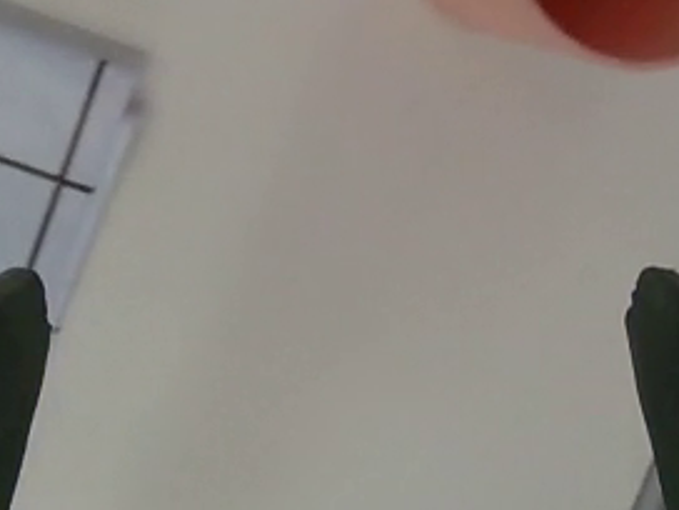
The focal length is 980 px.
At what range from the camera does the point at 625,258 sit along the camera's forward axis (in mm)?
428

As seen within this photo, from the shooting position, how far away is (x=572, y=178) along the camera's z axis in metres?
0.415

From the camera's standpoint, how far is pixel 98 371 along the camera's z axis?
1.269ft

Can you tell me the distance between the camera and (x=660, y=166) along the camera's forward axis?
423 millimetres

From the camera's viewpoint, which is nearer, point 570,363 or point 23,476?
point 23,476

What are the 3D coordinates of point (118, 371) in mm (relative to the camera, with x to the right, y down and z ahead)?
(-87, 45, 389)

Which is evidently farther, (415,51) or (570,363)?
(570,363)

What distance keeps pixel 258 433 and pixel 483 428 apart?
98 millimetres

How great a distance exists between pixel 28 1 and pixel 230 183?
10.2cm

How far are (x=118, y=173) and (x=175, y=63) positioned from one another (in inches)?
1.87

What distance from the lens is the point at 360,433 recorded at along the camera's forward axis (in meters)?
0.416

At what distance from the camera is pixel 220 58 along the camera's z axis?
0.373 metres

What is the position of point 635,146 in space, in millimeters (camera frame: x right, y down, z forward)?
(128, -47, 419)

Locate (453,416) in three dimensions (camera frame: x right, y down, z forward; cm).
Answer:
(4.9, 6.8, 42.4)

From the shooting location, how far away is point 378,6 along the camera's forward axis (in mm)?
383

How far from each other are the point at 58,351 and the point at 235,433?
78 mm

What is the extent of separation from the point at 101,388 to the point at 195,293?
0.052 metres

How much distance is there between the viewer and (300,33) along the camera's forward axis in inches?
14.88

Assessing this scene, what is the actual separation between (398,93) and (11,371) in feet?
0.912

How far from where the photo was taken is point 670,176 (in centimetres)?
42.5
